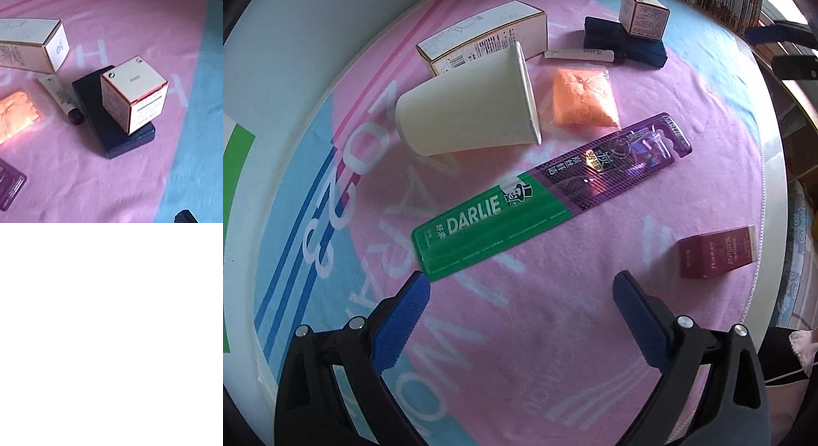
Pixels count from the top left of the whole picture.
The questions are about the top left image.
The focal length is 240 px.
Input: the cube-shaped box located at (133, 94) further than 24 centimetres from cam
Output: no
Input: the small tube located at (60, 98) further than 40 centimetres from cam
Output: no
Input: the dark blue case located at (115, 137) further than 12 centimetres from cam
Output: yes
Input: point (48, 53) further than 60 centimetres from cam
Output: no
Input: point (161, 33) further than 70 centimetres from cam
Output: no
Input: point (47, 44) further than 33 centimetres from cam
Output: no
